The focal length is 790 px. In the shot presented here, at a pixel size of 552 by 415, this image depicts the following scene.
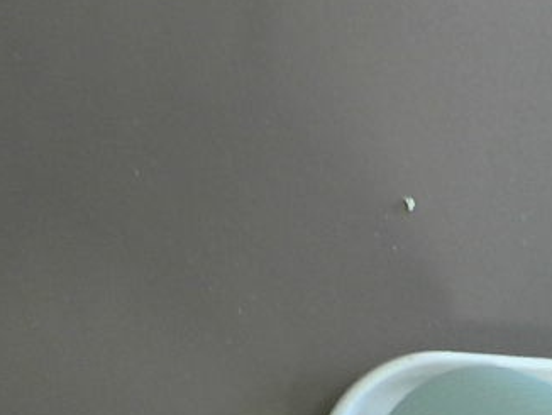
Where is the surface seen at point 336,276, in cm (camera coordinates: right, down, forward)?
(1.8, 2.1, 23.7)

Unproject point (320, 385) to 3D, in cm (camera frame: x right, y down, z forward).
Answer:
(1.3, 5.2, 23.6)

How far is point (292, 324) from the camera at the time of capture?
0.772 feet

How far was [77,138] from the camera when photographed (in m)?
0.23

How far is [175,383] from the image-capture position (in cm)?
23.2

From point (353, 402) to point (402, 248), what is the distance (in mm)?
47

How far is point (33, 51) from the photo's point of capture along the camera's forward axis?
0.23 metres

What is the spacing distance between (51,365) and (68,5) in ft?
0.34

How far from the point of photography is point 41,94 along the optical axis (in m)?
0.23

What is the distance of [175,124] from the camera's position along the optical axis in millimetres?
232

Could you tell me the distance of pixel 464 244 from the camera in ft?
0.79

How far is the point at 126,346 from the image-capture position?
0.23 meters

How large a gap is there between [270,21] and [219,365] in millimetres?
102

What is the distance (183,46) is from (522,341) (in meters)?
0.14

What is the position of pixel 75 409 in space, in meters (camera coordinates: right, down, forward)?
(-0.056, 0.056, 0.229)

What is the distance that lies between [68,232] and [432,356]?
11.0cm

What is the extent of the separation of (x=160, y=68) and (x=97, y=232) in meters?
0.05

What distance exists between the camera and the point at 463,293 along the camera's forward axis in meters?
0.24
